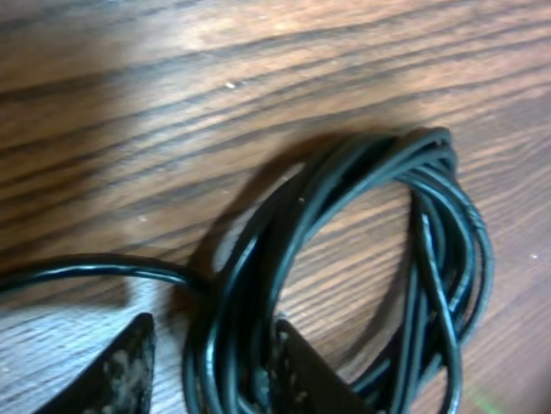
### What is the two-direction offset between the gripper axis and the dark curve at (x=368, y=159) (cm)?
The in-plane displacement from the gripper axis to the dark curve at (x=368, y=159) amounts to 4 centimetres right and 3 centimetres up.

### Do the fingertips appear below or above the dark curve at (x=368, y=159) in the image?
The fingertips appear below the dark curve at (x=368, y=159) in the image.

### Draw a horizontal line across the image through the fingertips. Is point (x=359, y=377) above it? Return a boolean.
False.

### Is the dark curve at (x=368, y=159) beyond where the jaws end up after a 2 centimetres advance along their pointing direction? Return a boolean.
True

